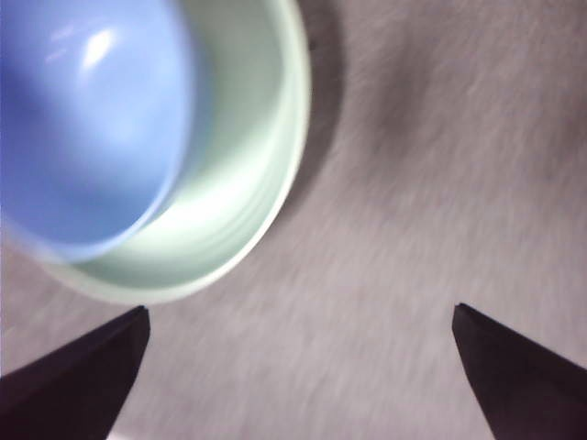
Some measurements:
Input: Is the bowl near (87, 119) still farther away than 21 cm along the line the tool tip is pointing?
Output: No
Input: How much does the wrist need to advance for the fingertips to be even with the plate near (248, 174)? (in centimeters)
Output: 10.9 cm
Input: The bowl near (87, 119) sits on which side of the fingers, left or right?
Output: Left
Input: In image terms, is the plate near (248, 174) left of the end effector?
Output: Yes
